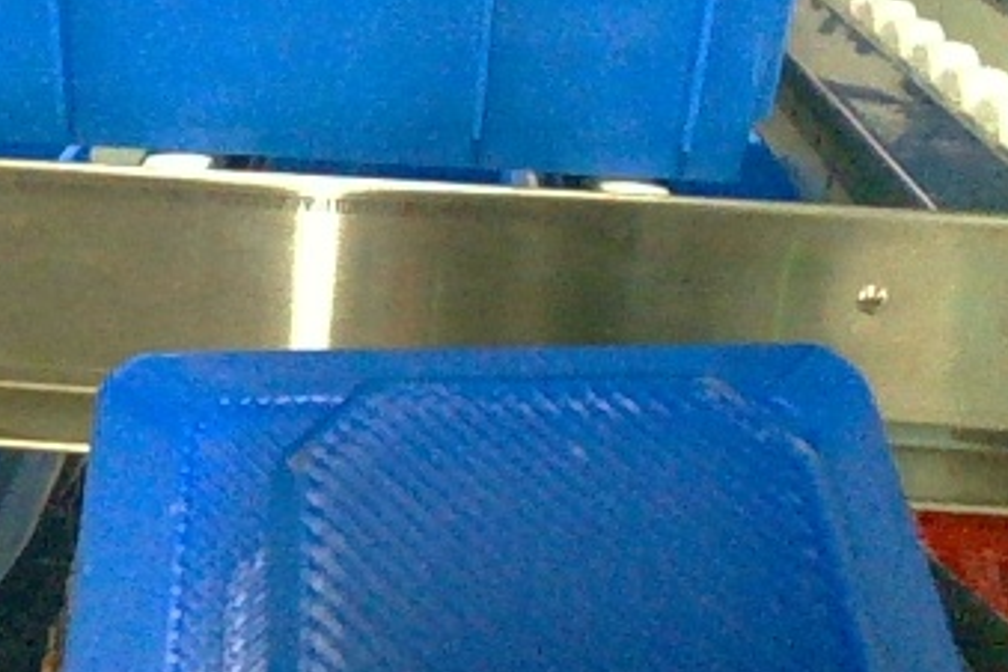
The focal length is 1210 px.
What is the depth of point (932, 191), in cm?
34.9
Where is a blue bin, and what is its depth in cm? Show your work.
Position in the image: (557, 614)
Edges: (72, 614), (941, 614)
Size in the image = 941 - 72 = 869 px
Real size ~ 4.7 cm
Distance from the camera = focal length * real size / size in the image = 1210 * 4.7 / 869 = 6.5 cm
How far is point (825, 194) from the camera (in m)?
0.40
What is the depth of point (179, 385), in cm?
7.1
